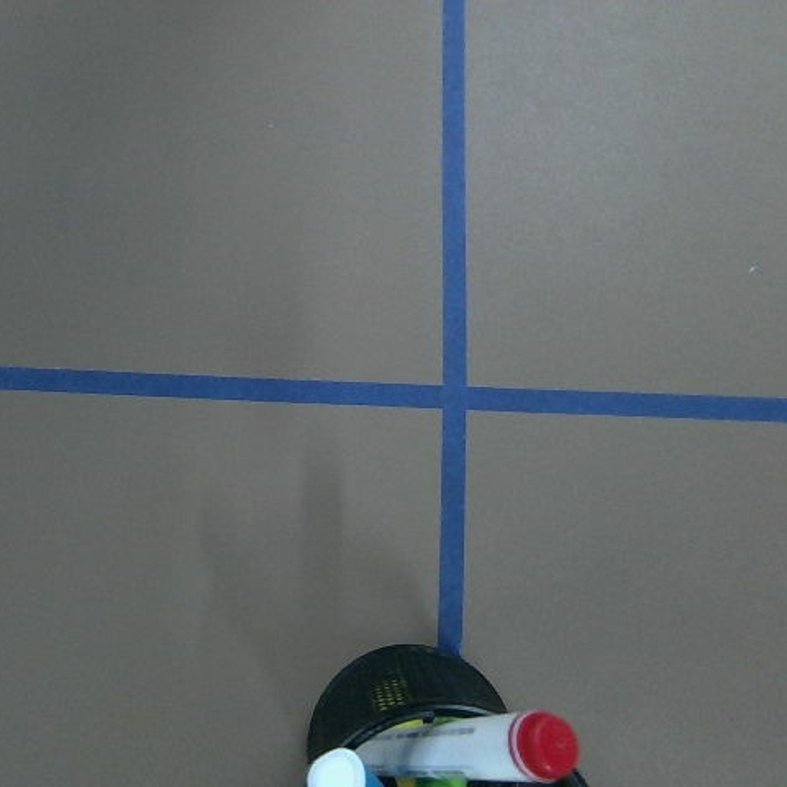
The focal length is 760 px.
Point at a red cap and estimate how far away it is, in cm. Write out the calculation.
Location: (543, 738)
Endpoints: (512, 746), (577, 746)
Size in the image = 577 - 512 = 65 px
Actual size: about 1.5 cm
Depth = focal length * actual size / size in the image = 760 * 1.5 / 65 = 17.5 cm
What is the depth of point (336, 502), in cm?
31.7
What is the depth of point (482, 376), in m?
0.321
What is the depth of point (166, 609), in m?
0.315
